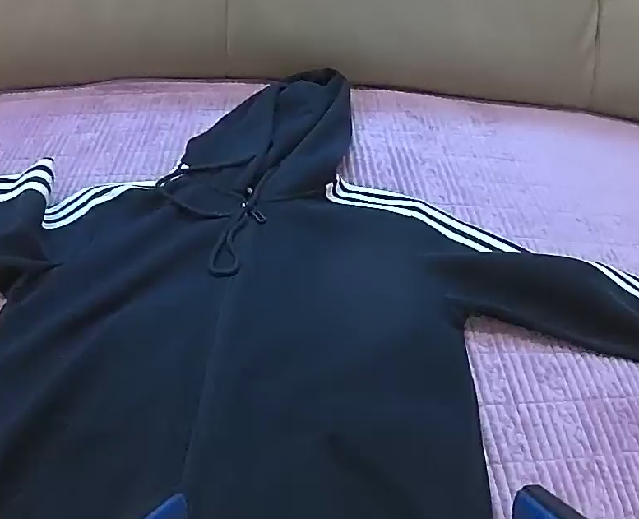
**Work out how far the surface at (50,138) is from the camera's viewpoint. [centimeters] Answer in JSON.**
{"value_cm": 86.6}

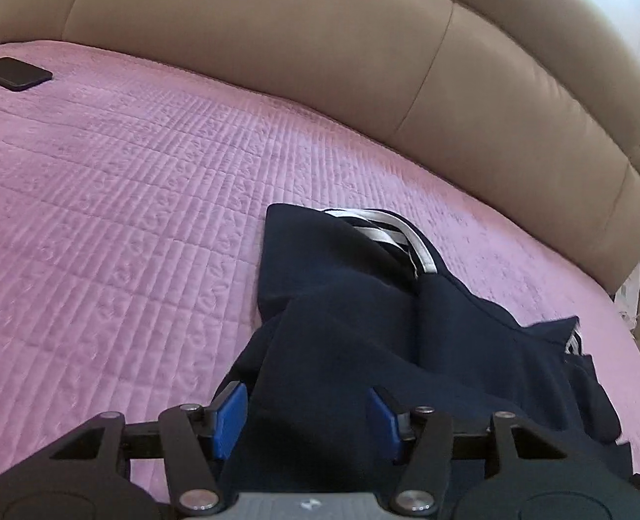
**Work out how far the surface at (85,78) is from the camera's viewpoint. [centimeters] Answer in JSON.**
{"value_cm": 40.7}

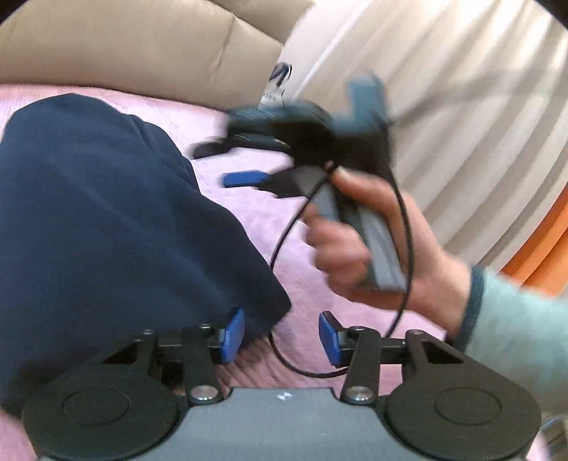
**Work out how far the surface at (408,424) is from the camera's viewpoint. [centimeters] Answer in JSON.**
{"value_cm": 4.4}

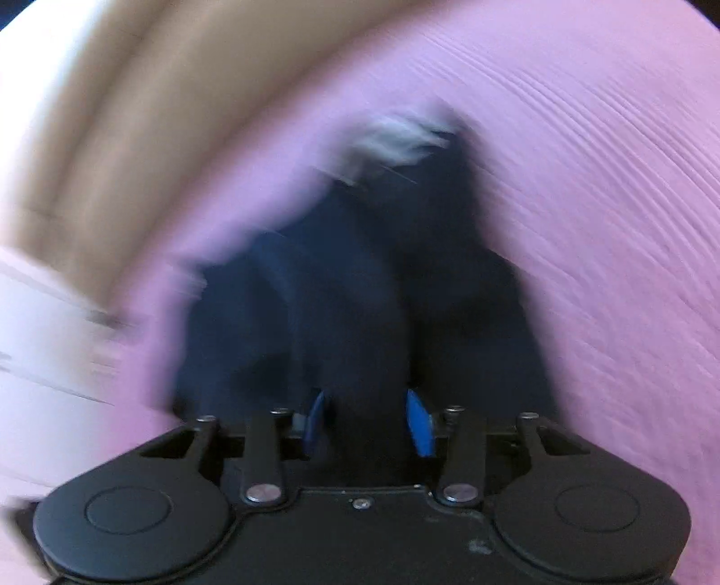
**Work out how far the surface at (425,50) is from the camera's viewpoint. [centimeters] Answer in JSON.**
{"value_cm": 42.1}

